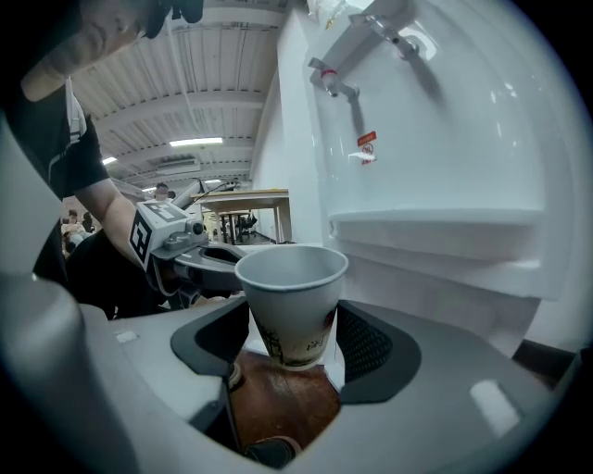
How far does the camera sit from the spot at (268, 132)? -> ~2.285 m.
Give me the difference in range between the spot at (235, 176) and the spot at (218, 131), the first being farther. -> ~2.136 m.
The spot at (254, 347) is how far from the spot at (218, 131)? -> ~4.508 m.
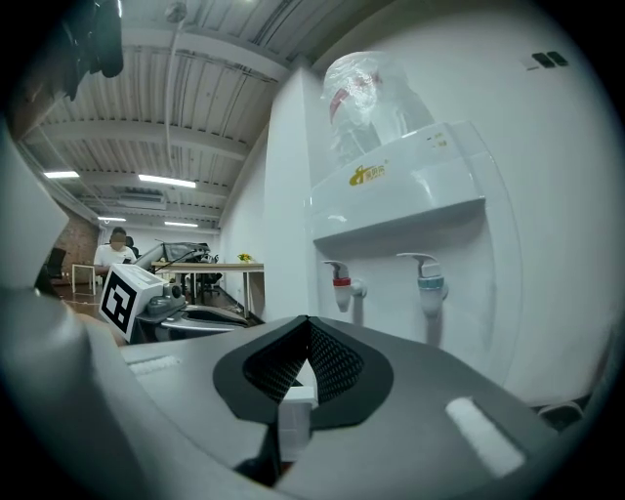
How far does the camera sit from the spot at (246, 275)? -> ~2.058 m.
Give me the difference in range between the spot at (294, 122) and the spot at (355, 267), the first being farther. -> ~0.541 m.
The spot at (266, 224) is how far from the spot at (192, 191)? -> ~3.783 m.
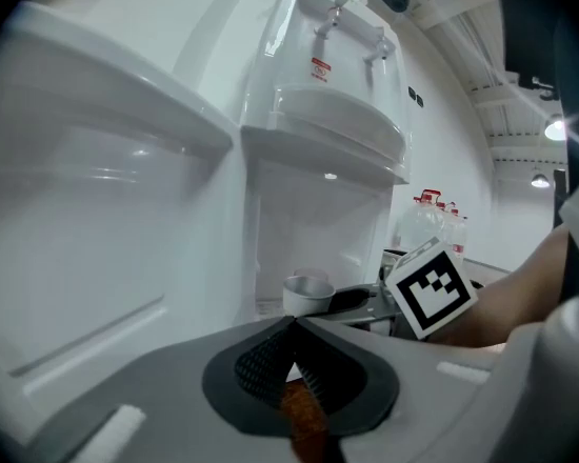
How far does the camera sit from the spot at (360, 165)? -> ~0.220 m.
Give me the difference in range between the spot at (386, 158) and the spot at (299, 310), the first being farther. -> ~0.039 m.
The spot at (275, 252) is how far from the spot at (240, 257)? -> ~0.209 m.
